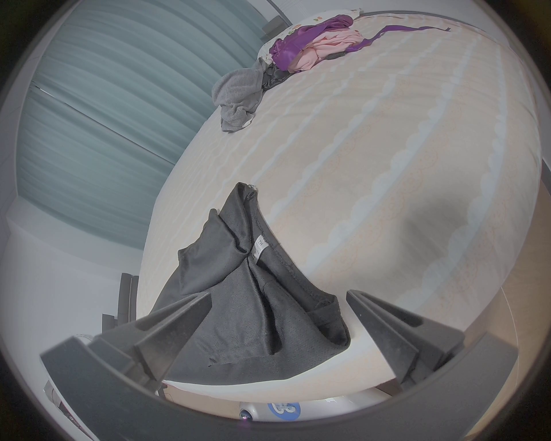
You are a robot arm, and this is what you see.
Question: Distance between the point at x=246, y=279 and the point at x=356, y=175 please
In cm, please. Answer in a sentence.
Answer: I get 15 cm.

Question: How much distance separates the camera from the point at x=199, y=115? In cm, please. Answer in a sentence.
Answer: The camera is 115 cm from the point at x=199, y=115.

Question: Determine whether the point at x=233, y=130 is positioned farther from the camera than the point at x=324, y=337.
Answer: Yes.

